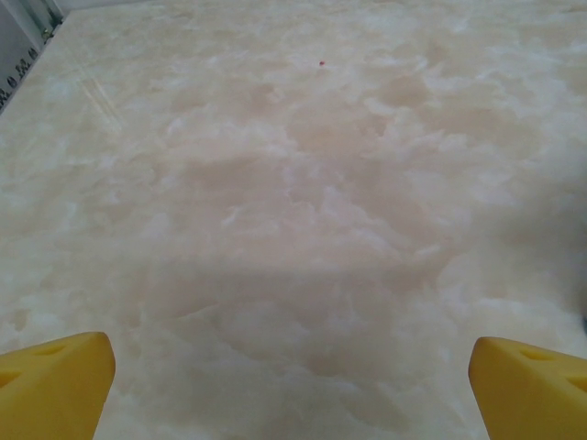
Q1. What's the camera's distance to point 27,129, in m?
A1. About 0.308 m.

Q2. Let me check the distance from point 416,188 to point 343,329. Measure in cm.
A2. About 10.0 cm.

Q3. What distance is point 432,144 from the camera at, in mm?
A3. About 241 mm.

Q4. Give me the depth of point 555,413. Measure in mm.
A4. About 66 mm.

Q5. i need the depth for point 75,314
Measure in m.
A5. About 0.205 m.

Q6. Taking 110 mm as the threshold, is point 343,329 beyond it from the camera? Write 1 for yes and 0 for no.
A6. 1

